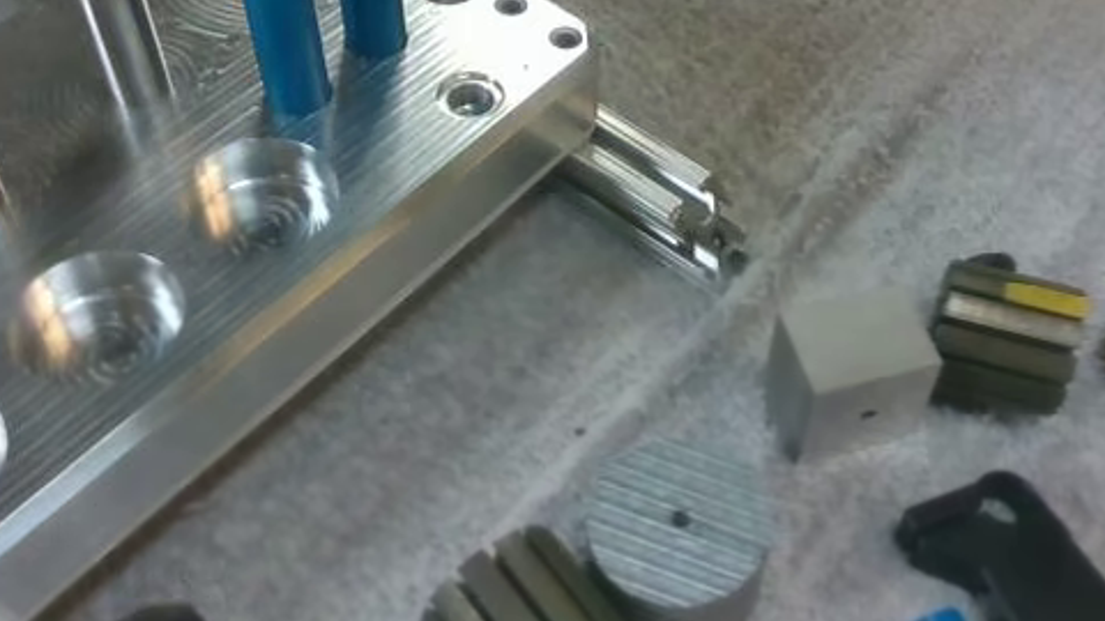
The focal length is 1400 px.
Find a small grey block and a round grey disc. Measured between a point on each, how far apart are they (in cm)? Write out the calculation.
Small grey block: at (852, 362), depth ≈ 37.9 cm
Round grey disc: at (677, 527), depth ≈ 35.2 cm
Offset in the image plane ≈ 6.1 cm
Depth offset = 37.9 − 35.2 = 2.7 cm
Total distance = √(offset in the image plane² + depth offset²) = √(6.1² + 2.7²) = 6.7 cm
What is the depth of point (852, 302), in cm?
39.1
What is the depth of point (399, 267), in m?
0.382
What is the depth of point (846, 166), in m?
0.471
